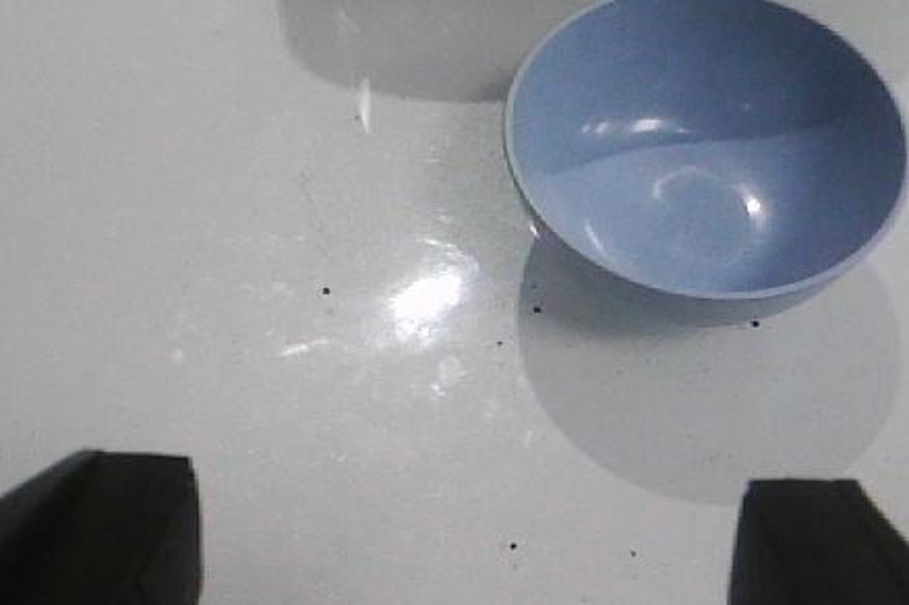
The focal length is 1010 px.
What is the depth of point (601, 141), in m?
0.398
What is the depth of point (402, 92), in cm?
42.6
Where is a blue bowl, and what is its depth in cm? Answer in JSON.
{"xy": [702, 139], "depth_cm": 40.1}
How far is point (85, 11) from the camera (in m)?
0.451
